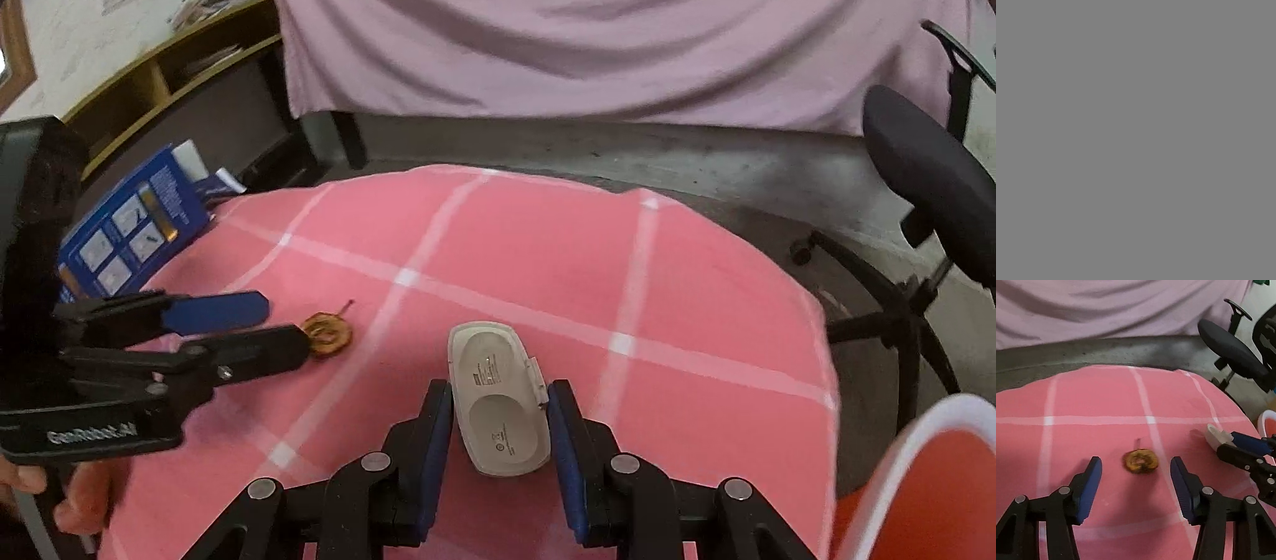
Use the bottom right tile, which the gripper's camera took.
Prompt: camera to the surface at x=1098, y=521 distance pls
a. 3.7 inches b. 0.8 inches c. 2.3 inches d. 1.4 inches
Response: a. 3.7 inches

Prompt: I want to know how far the pink checked tablecloth seen at x=1096, y=398 is from the camera.
a. 11.3 inches b. 19.1 inches c. 6.7 inches d. 32.2 inches
Response: c. 6.7 inches

Prompt: Who's closer to the camera, the case seen at x=1216, y=436 or the surface at x=1190, y=544?
a. the case seen at x=1216, y=436 b. the surface at x=1190, y=544
Response: b. the surface at x=1190, y=544

Prompt: Okay, the brown dried fruit slice seen at x=1140, y=464 versus the surface at x=1170, y=541: which one's closer to the camera?
a. the brown dried fruit slice seen at x=1140, y=464 b. the surface at x=1170, y=541
Response: b. the surface at x=1170, y=541

Prompt: What depth would a depth sensor at the camera report for the black office chair seen at x=1259, y=346?
a. 27.0 inches b. 15.1 inches c. 48.5 inches d. 86.9 inches
Response: a. 27.0 inches

Prompt: Which has the larger depth value, the surface at x=1050, y=381 or the surface at x=1041, y=427?
a. the surface at x=1050, y=381 b. the surface at x=1041, y=427
Response: a. the surface at x=1050, y=381

Prompt: How far does the camera sit from the surface at x=1036, y=331?
a. 23.5 inches b. 70.7 inches c. 40.7 inches
Response: a. 23.5 inches

